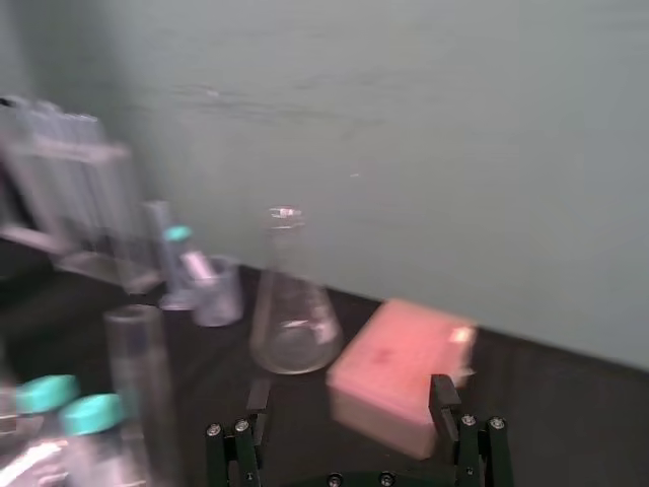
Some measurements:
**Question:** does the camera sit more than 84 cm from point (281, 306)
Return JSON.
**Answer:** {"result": false}

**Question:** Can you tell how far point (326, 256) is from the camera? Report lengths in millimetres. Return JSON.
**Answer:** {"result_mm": 759}

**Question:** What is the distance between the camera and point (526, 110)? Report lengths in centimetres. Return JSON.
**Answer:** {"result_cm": 53.5}

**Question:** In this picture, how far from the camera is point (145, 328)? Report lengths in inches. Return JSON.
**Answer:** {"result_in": 15.7}

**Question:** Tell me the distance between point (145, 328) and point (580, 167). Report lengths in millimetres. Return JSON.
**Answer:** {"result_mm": 571}

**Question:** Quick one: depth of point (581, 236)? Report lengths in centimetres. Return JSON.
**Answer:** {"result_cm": 56.3}

